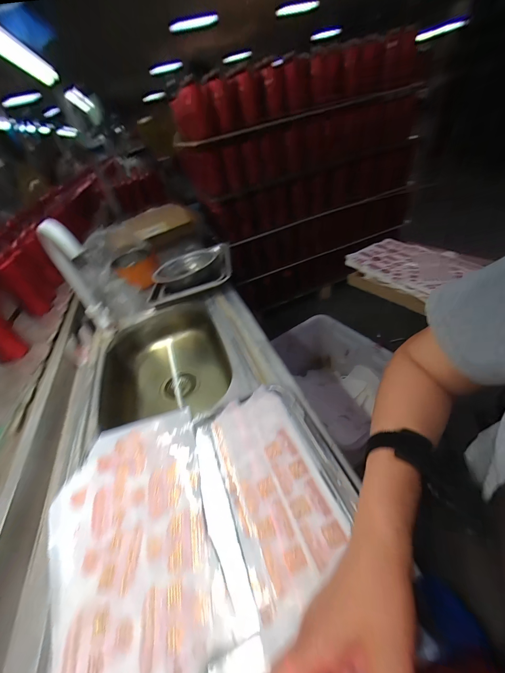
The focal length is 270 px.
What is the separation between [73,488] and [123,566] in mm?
148

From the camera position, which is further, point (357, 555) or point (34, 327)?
point (34, 327)

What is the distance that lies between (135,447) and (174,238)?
1104 mm

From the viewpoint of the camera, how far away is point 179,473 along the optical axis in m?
0.415

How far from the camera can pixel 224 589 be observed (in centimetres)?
30.4

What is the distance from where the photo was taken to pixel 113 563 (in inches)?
13.56

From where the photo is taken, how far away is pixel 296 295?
1.814m

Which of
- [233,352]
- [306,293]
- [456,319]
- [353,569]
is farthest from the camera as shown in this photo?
[306,293]

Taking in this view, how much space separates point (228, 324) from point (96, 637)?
0.528 meters

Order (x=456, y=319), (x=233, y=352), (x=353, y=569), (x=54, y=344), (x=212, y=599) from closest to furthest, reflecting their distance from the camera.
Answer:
(x=353, y=569) → (x=456, y=319) → (x=212, y=599) → (x=233, y=352) → (x=54, y=344)

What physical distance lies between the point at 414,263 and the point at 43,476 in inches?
53.86

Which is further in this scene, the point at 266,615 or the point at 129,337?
the point at 129,337

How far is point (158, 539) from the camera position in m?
0.358

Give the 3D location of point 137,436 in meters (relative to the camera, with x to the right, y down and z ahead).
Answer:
(-0.192, 0.168, 0.455)

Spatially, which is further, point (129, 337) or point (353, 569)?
point (129, 337)

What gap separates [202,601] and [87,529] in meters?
0.191

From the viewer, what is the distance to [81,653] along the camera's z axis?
0.286 m

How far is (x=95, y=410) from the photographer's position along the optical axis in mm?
572

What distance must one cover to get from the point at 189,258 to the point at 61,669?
0.894 metres

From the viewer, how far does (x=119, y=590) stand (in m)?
0.322

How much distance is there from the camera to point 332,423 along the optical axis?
3.730 feet

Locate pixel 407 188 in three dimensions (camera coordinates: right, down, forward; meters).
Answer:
(1.006, -0.963, 1.766)

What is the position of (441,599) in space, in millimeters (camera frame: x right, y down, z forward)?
(154, 215, 222)
